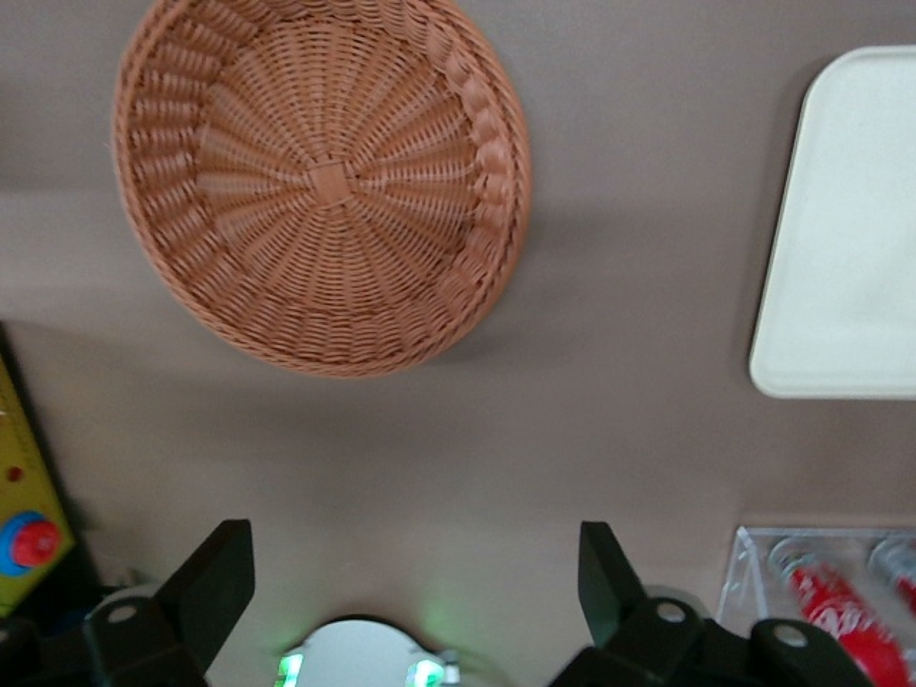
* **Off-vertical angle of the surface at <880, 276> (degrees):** 90
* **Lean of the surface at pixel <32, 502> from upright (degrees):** 1
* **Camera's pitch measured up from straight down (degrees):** 24
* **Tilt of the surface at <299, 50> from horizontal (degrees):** 1
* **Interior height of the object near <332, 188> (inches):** 1.9
